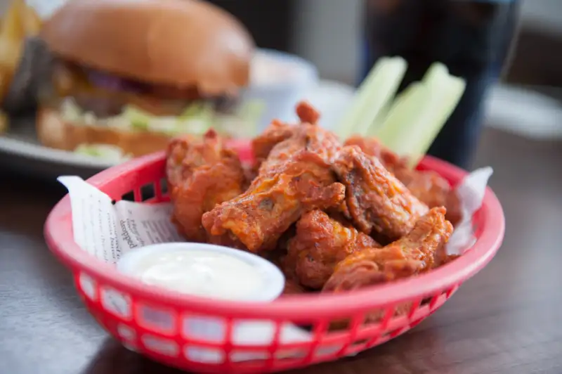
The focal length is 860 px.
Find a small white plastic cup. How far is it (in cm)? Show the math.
Position in the image: (204, 321)
Edges: (116, 263), (278, 296)
Span in the image = √((278 − 116)² + (296 − 263)²) = 165 px
Real span ≈ 6.3 cm
Depth = focal length × real span / span in the image = 860 × 6.3 / 165 = 32.8 cm
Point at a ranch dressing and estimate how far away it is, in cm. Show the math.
Position in the image: (204, 271)
Edges: (120, 259), (283, 282)
Span in the image = √((283 − 120)² + (282 − 259)²) = 165 px
Real span ≈ 6.4 cm
Depth = focal length × real span / span in the image = 860 × 6.4 / 165 = 33.4 cm
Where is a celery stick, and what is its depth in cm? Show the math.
Position in the image: (421, 113)
Edges: (393, 150), (449, 75)
Span in the image = √((449 − 393)² + (150 − 75)²) = 94 px
Real span ≈ 5.4 cm
Depth = focal length × real span / span in the image = 860 × 5.4 / 94 = 49.4 cm
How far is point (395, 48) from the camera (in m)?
0.564
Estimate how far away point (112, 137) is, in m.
0.600
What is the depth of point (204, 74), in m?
0.648
